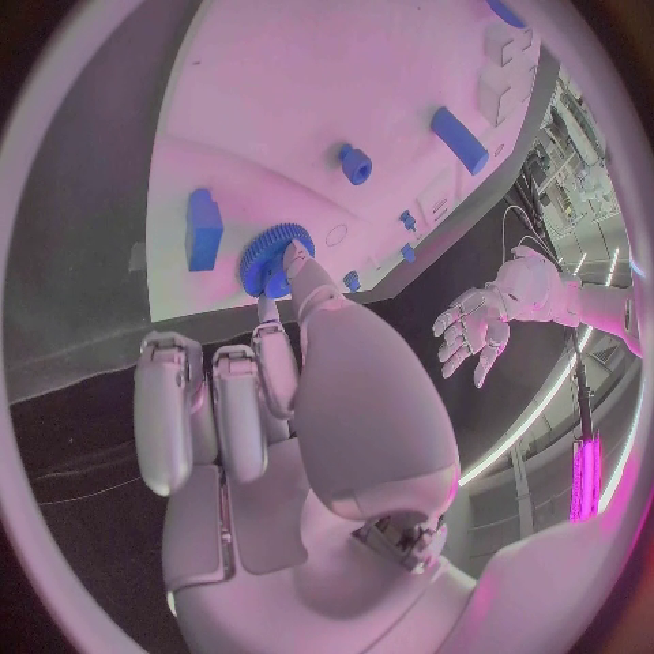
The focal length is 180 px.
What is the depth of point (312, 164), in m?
0.077
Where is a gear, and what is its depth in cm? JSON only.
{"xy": [273, 260], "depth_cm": 11.8}
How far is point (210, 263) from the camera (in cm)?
7.1
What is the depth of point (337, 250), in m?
0.183
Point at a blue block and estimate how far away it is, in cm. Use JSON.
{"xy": [203, 226], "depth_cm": 5.7}
